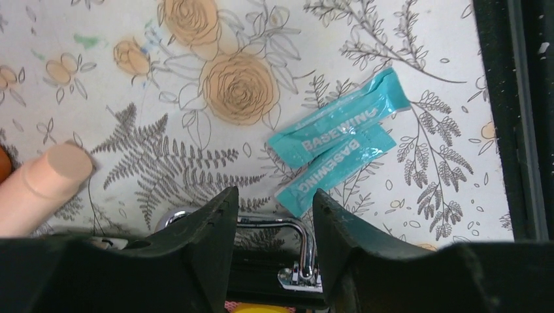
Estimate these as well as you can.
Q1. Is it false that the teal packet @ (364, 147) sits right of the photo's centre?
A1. No.

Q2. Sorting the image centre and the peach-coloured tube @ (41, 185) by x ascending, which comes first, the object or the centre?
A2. The object.

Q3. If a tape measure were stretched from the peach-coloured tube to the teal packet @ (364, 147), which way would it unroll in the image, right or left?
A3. Right.

